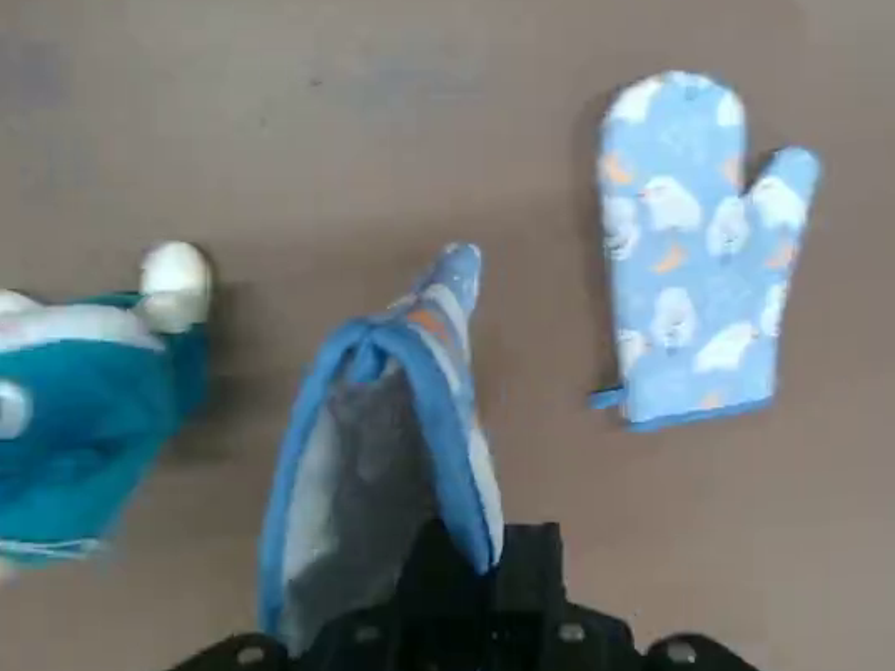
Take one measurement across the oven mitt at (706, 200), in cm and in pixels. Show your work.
Real span ≈ 25.3 cm
Edges: (702, 417), (709, 80)
Apparent span = √((709 - 702)² + (417 - 80)²) = 337 px
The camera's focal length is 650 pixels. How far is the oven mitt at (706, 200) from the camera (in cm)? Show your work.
Depth = focal length × real span / apparent span = 650 × 25.3 / 337 = 48.8 cm
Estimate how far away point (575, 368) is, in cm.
50.4
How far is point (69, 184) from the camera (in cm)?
38.5
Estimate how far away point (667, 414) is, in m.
0.516
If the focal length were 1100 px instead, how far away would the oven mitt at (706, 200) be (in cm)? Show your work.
Depth = focal length × real span / apparent span = 1100 × 25.3 / 337 = 82.6 cm
